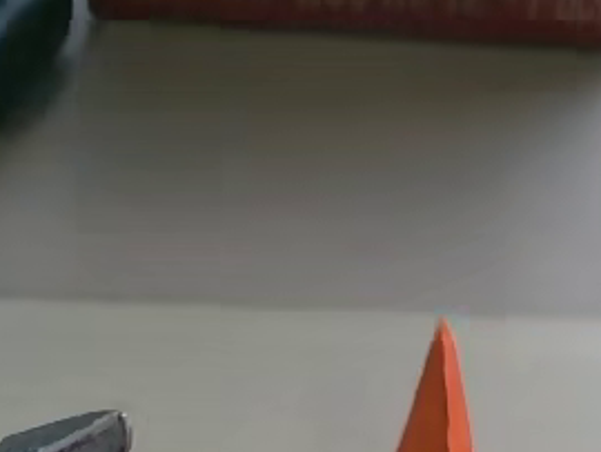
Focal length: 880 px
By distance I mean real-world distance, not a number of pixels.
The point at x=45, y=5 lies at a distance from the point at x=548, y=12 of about 18.9 centimeters.
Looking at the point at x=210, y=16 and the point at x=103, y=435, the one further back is the point at x=210, y=16.
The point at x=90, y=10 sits 37.4 centimeters from the camera.
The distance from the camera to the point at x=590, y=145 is 31.0 centimeters.
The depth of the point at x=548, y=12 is 34.9 centimeters.
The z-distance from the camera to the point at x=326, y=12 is 35.8 centimeters.
